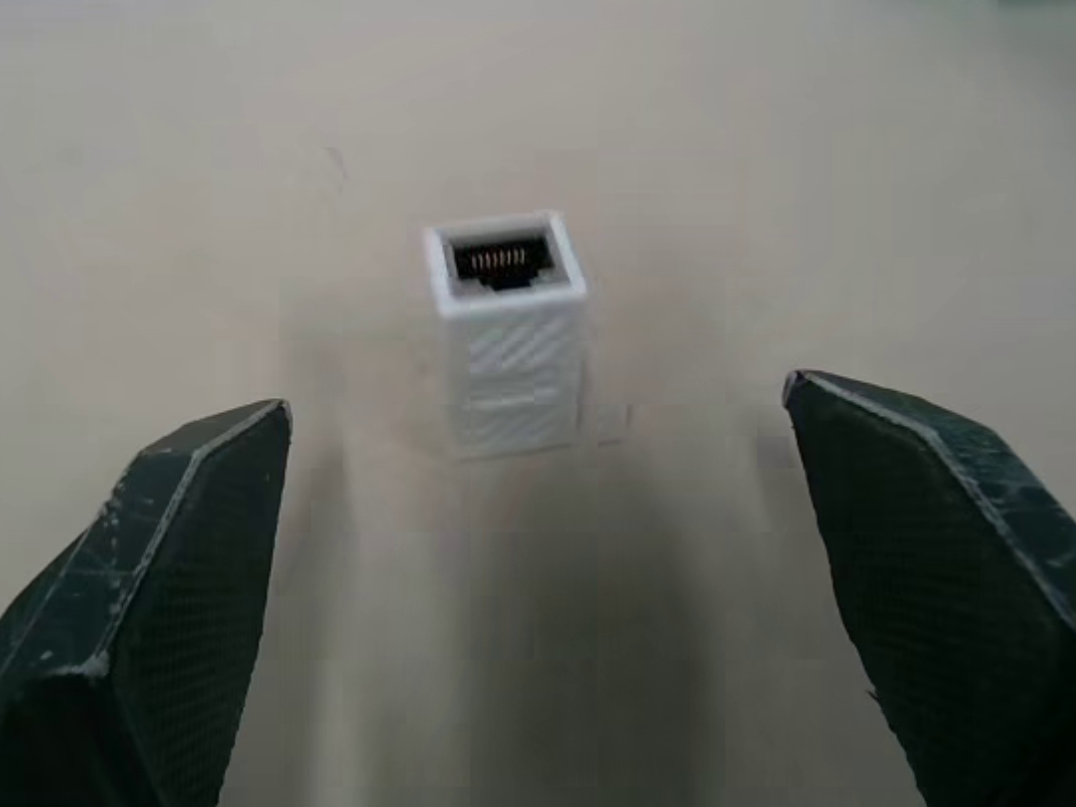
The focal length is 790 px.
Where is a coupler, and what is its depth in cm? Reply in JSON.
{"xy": [507, 323], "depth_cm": 9.7}
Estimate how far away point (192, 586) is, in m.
0.067
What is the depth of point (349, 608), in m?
0.104
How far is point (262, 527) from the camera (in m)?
0.086
